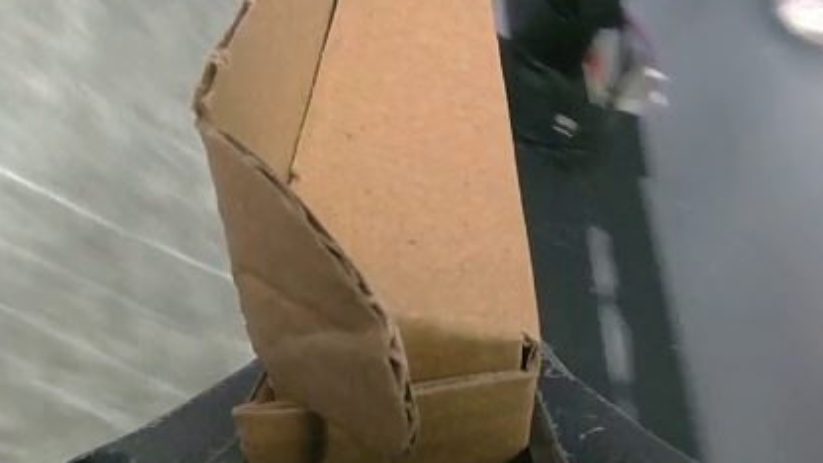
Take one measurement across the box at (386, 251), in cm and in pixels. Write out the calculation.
Physical span ≈ 3.4 cm
Opposite edges: (232, 271), (524, 234)
Apparent span = √((524 - 232)² + (271 - 234)²) = 294 px
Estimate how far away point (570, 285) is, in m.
0.54
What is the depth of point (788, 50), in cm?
77.1
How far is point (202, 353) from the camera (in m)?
0.45
